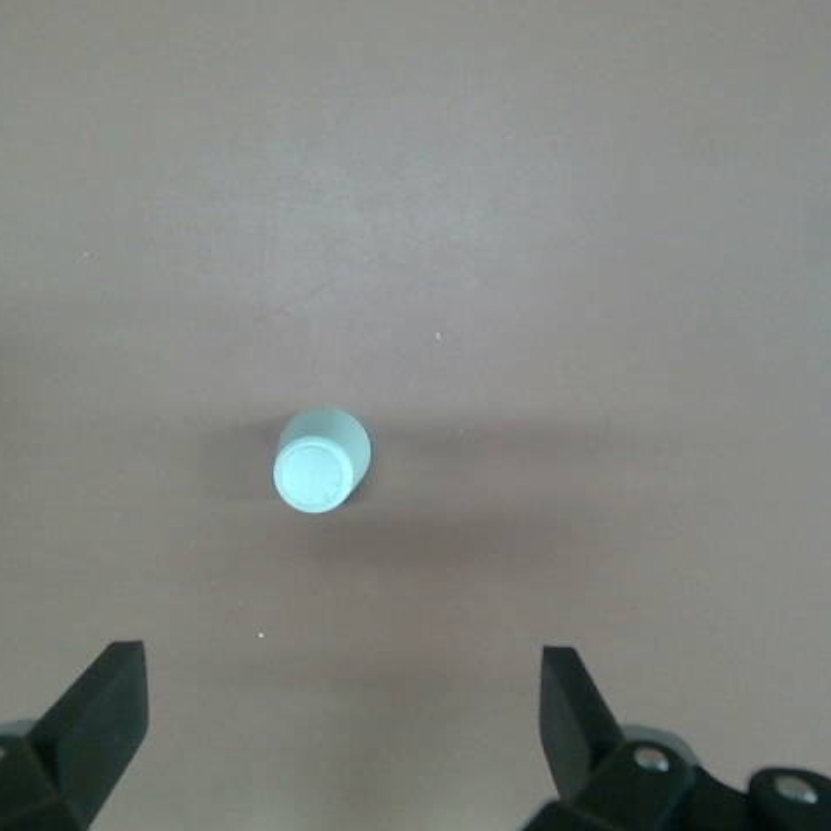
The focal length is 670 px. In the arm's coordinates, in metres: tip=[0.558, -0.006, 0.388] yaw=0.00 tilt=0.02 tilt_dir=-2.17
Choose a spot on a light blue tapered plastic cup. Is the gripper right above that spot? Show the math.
Light blue tapered plastic cup: at (324, 454)
Spot straight below the gripper: (382, 429)
Error right in the image: about -0.038 m
Error up in the image: about -0.004 m
Image right, in the arm's axes = (cos(yaw), sin(yaw)) = (cos(0.00), sin(0.00)) = (1.000, 0.000)
Image up, in the arm's axes = (-sin(yaw), cos(yaw)) = (0.000, 1.000)
Move = error right * image right + error up * image up = -0.038 * (1.000, 0.000) + (-0.004) * (0.000, 1.000) = (-0.038, -0.004) m
Target = tip + move = (0.558, -0.006) + (-0.038, -0.004) = (0.520, -0.010) m
Distance to move = sqrt((-0.038)^2 + (-0.004)^2) = 0.038 m
Lined up (within 0.02 m)? 0.038 >= 0.02, so no
